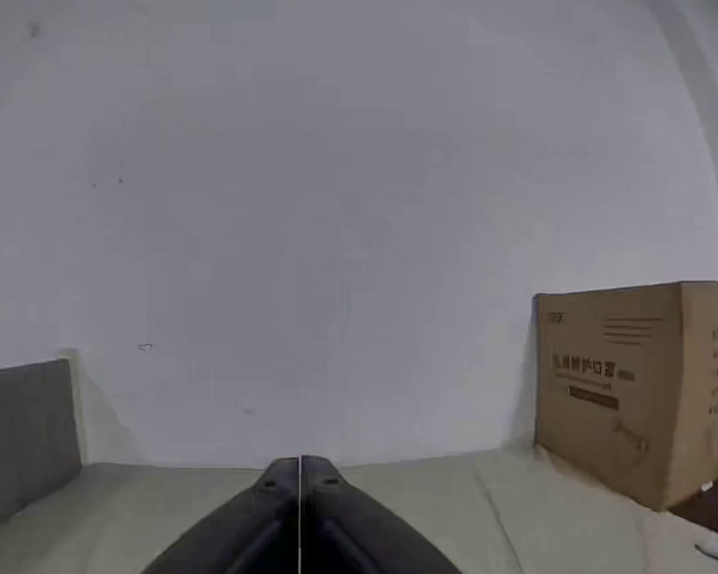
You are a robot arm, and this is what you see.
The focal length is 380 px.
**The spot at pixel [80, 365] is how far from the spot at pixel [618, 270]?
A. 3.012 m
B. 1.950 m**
B.

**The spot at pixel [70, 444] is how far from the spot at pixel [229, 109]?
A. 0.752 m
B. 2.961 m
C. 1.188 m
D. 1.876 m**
C.

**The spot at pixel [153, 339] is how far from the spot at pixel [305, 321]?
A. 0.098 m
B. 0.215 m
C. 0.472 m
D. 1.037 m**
C.

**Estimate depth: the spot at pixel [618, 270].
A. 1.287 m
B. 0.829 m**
A.

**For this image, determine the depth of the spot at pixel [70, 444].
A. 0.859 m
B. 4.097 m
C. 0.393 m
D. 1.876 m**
A.

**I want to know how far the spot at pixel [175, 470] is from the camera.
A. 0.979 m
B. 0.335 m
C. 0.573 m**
A.

